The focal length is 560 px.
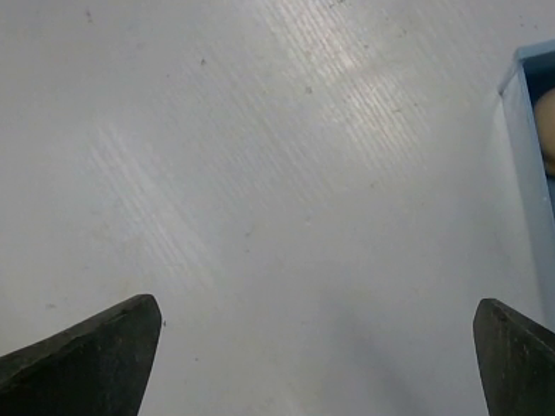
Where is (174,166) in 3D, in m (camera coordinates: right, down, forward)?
(-0.059, -0.024, 0.333)

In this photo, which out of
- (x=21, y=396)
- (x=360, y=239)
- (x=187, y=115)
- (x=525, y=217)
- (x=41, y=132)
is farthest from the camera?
(x=41, y=132)

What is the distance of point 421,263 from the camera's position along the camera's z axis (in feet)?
0.965

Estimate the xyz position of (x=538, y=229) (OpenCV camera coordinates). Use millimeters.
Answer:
(117, 10, 238)

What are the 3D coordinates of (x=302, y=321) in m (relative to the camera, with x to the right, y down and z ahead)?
(0.015, 0.065, 0.314)

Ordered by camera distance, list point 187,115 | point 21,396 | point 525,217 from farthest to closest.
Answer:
point 187,115 → point 525,217 → point 21,396

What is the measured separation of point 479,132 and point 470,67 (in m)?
0.034

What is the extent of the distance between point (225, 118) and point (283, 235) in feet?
0.243

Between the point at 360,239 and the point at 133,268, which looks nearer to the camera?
the point at 360,239

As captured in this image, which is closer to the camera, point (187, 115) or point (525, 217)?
point (525, 217)

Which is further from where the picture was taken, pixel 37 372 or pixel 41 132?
pixel 41 132

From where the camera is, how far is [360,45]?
0.982ft

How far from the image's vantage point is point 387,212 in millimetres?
298

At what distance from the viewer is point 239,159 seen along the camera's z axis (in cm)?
32.1

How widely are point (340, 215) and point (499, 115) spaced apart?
0.324 feet

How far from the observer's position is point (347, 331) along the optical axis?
30.7 cm

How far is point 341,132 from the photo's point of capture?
0.997 feet

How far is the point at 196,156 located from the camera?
1.078 ft

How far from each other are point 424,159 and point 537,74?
7.3 centimetres

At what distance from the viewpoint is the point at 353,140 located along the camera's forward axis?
0.992ft

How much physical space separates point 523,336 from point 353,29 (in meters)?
0.228

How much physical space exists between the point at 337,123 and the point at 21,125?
0.197 meters

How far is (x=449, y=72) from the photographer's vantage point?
0.287 metres
